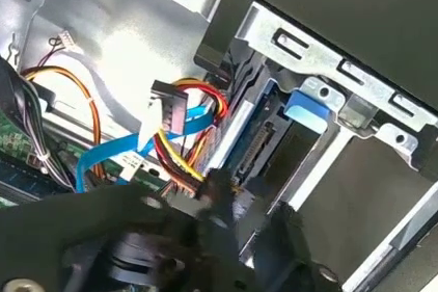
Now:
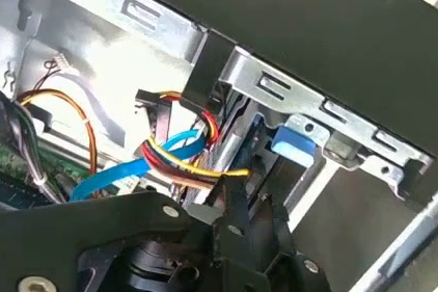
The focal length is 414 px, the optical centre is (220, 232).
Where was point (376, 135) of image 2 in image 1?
[393, 99]
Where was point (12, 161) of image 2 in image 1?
[14, 141]
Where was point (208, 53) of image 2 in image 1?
[224, 8]
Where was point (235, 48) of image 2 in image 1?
[252, 3]
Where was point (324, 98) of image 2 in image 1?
[342, 58]
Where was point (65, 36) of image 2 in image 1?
[71, 14]
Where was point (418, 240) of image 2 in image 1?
[432, 211]
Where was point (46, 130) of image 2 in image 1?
[48, 110]
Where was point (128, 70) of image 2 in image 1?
[133, 49]
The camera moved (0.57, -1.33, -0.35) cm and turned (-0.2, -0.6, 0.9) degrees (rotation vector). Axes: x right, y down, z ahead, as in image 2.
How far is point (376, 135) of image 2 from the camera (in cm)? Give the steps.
In image 1: (393, 99)
Lens distortion: small
Without the rotation = (393, 99) rotated by (0.2, 0.6, -0.9) degrees = (396, 94)
Parallax in y = 94 - 135 = -41 px
Pixels from centre = 94 - 232 = -138 px
Depth = (focal length * move down - pixels from centre * move ahead) / parallax = (414 * (-1.33) - (-138) * (-0.35)) / (-41) = (-550.62 - 48.3) / (-41) = -598.92 / (-41) = 14.6 cm
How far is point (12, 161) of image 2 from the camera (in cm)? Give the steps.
In image 1: (14, 141)
Lens distortion: small
Without the rotation = (14, 141) rotated by (0.2, 0.6, -0.9) degrees = (18, 143)
Parallax in y = 143 - 161 = -18 px
Pixels from centre = 143 - 232 = -89 px
Depth = (focal length * move down - pixels from centre * move ahead) / parallax = (414 * (-1.33) - (-89) * (-0.35)) / (-18) = (-550.62 - 31.15) / (-18) = -581.77 / (-18) = 32.3 cm
